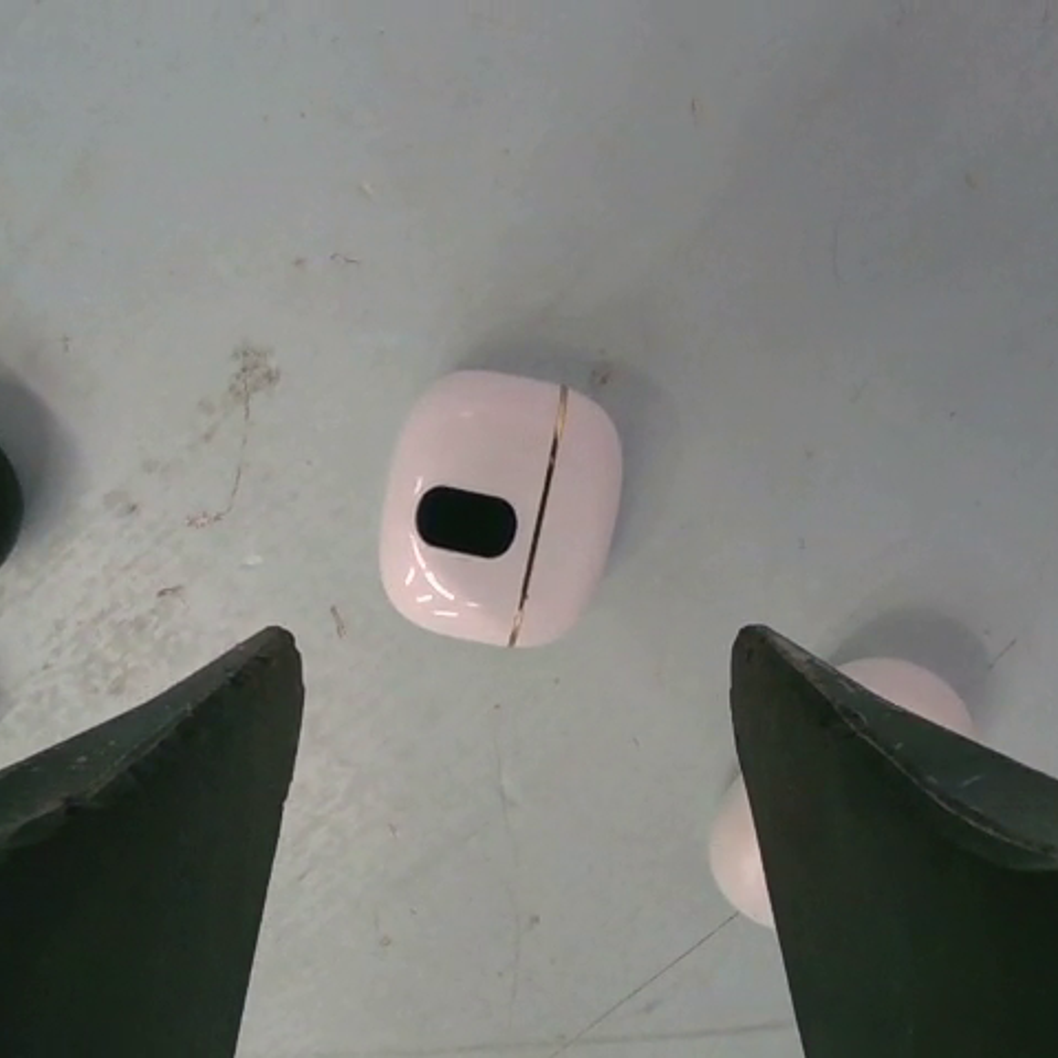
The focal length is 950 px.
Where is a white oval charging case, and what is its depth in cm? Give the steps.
Location: (503, 490)
Edges: (473, 640), (526, 379)
Apparent size = sqrt((526 - 473)^2 + (640 - 379)^2) = 266 px
Physical size ≈ 5.2 cm
Distance from the camera = focal length * physical size / apparent size = 950 * 5.2 / 266 = 18.6 cm
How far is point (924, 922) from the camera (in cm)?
7.7
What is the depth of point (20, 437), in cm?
19.8
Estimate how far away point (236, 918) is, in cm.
11.6
